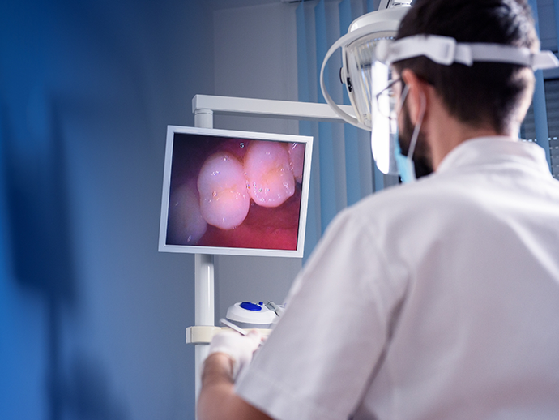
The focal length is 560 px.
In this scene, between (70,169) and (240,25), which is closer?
(70,169)

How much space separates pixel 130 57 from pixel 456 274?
1.82m

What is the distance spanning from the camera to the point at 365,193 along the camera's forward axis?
2633 mm

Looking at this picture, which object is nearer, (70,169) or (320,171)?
(70,169)

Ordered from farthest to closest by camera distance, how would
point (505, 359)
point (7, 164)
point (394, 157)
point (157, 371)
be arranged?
point (157, 371), point (7, 164), point (394, 157), point (505, 359)

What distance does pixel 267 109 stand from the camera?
5.67 feet

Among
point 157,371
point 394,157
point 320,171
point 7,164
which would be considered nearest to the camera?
point 394,157

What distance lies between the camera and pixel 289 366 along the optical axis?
553 mm

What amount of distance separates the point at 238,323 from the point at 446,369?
1.09 m

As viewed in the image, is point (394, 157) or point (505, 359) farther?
point (394, 157)

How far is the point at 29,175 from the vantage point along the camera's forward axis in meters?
1.52

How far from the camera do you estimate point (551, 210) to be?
0.62 meters

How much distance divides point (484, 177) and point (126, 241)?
156 centimetres

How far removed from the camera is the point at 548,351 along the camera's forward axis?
0.57 meters

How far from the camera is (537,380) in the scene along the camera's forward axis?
564mm

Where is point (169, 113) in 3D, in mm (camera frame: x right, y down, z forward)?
(-465, -406, 2355)

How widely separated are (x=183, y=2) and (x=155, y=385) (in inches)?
66.8

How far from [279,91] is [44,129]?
146cm

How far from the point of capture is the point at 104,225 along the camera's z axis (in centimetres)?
183

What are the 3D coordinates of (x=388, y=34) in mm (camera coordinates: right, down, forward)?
(225, -362, 1149)

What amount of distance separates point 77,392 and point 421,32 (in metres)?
1.44

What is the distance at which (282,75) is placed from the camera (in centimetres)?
284

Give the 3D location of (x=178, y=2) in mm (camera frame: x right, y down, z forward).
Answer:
(-460, -948, 2539)
